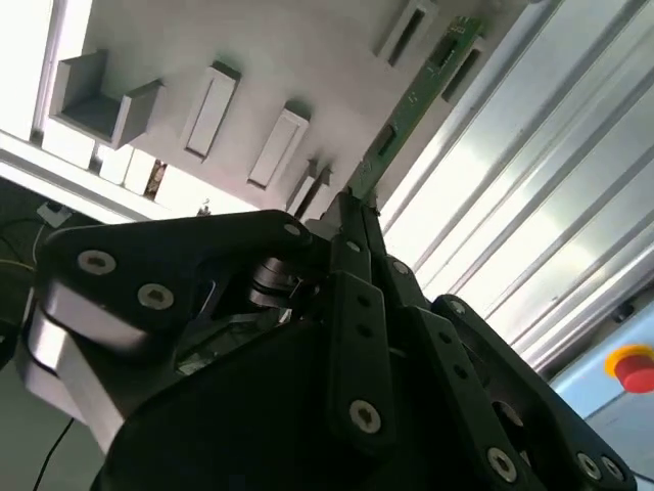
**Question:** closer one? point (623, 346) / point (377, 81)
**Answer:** point (377, 81)

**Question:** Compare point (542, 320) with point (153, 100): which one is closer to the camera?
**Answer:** point (153, 100)

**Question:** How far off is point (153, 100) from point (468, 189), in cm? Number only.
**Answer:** 21.2

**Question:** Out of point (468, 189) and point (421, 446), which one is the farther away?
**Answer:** point (468, 189)

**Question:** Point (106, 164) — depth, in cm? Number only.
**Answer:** 27.8

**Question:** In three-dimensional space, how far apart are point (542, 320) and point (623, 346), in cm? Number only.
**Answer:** 5.8

